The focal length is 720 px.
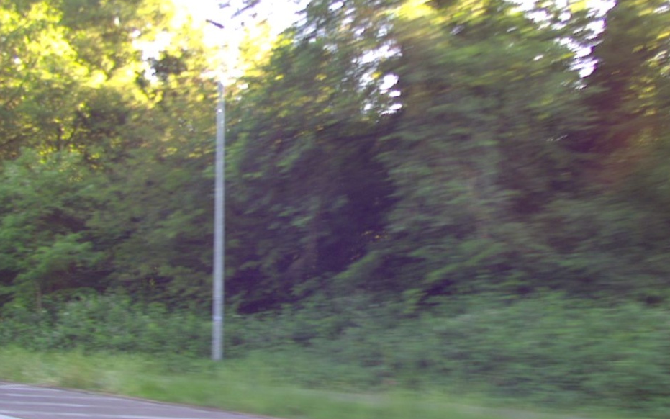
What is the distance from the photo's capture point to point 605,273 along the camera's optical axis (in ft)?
55.1

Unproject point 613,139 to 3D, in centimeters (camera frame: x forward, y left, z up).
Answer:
(2686, -998, 239)

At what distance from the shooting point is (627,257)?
17.7m

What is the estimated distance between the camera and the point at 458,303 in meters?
17.1

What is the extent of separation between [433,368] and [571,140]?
15.4 meters

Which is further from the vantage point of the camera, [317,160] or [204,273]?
[204,273]

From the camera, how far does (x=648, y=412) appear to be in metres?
11.3

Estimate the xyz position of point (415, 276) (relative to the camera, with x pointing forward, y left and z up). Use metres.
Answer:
(19.00, -2.12, -1.71)

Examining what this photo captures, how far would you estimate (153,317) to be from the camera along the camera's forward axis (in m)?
20.2

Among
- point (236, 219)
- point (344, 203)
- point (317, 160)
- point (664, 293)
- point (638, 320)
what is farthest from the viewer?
point (236, 219)

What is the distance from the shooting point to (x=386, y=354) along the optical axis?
1486cm

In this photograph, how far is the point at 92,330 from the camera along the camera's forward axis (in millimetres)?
19876

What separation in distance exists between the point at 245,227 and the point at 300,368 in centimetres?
728

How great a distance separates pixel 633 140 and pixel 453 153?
10593 millimetres

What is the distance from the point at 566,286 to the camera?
17198mm

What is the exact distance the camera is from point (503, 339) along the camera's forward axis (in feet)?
43.5

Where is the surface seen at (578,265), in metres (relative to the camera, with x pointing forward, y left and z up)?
(17.75, -5.90, -1.34)

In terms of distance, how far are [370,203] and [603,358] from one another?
11209mm

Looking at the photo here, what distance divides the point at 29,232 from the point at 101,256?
3282mm

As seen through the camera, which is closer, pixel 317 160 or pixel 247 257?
pixel 317 160

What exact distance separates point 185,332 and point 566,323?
10550mm

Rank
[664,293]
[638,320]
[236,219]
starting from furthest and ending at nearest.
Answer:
[236,219], [664,293], [638,320]

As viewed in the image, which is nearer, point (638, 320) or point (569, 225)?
point (638, 320)
